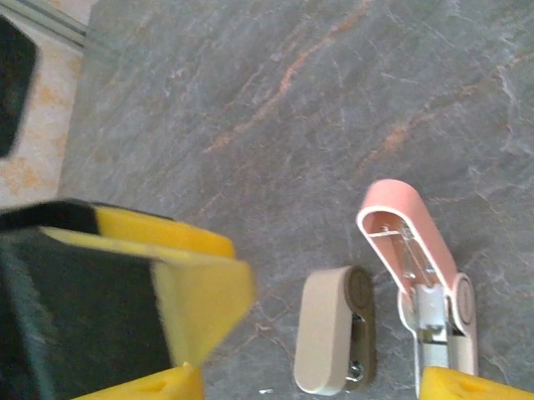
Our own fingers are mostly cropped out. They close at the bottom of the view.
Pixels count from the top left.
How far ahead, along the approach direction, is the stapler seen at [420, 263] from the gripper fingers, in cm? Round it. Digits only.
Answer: 8
